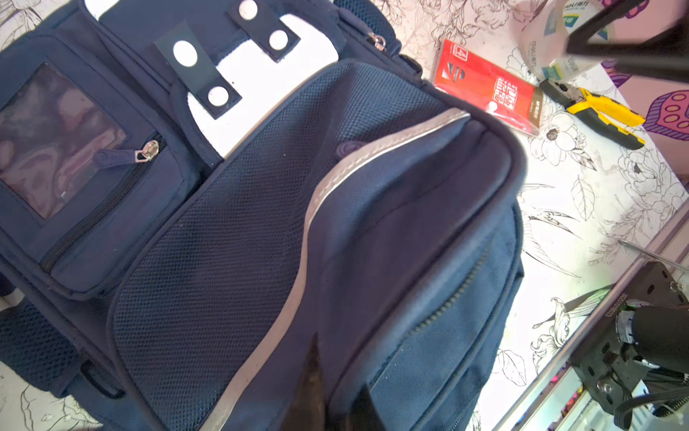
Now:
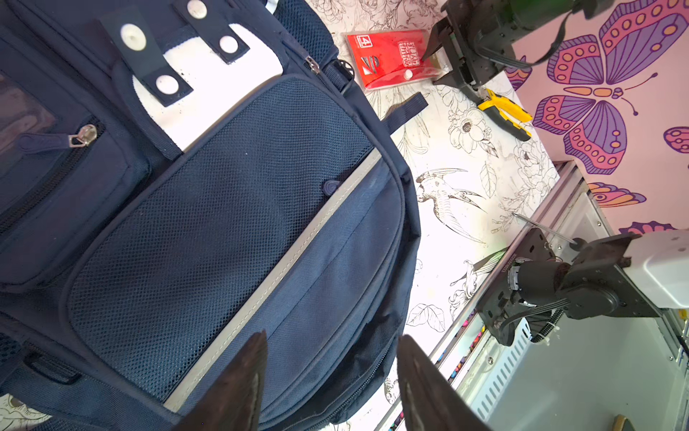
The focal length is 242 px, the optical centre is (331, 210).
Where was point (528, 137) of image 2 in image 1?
[639, 144]
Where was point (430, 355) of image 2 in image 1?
[506, 414]
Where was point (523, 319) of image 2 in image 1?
[640, 383]
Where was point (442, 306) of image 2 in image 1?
[522, 353]
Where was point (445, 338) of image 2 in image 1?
[527, 395]
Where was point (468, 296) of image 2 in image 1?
[558, 344]
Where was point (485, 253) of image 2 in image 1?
[580, 290]
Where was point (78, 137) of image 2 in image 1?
[143, 152]
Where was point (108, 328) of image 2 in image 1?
[153, 347]
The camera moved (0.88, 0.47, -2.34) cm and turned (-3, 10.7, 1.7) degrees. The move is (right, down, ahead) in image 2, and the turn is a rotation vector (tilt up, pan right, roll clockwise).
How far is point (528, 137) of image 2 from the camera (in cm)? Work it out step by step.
Same point in image 1: (639, 144)
Lens distortion: small
With the camera's turn undone = (639, 144) rotated by (3, -10.7, -1.7) degrees = (544, 136)
Disparity in x = 544 − 528 = 16 px
Pixels from centre = 544 − 331 = 213 px
Depth = (focal length × move right − pixels from centre × move ahead) / disparity = (242 × 0.88 − 213 × (-2.34)) / 16 = (212.96 − (-498.42)) / 16 = 711.38 / 16 = 44.5 cm
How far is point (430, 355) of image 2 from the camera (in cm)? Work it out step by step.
Same point in image 1: (506, 414)
Lens distortion: small, but non-square pixels can throw off triangulation
Depth by eye ≈ 32.5 cm
